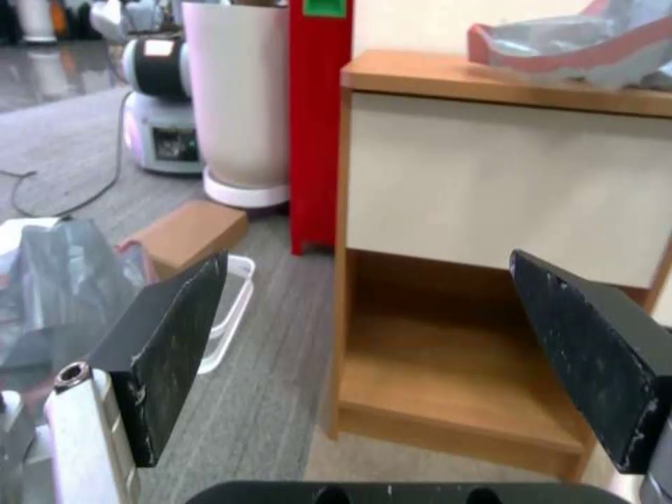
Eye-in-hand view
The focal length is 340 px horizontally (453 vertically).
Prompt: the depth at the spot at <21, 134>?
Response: Roughly 170.4 cm.

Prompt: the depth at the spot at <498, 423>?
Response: Roughly 51.8 cm.

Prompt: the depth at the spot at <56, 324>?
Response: Roughly 52.9 cm.

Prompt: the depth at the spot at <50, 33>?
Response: Roughly 434.2 cm.

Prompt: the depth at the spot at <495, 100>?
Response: Roughly 35.1 cm.

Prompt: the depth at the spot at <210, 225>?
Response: Roughly 97.4 cm.

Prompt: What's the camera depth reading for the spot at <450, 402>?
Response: 54.5 cm.

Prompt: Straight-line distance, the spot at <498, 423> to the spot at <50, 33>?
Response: roughly 594.4 cm

